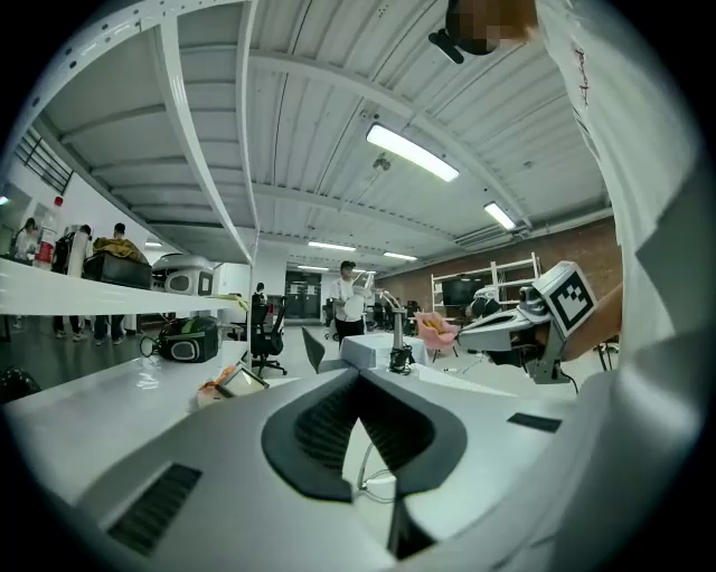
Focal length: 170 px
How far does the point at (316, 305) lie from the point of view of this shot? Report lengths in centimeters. 513.3 centimeters
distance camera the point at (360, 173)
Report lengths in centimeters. 225.4 centimeters
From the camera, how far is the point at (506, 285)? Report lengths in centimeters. 333.3 centimeters
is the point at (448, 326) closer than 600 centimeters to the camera yes
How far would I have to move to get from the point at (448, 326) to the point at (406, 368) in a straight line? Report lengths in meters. 3.108 meters
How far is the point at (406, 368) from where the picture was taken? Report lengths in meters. 0.528 meters
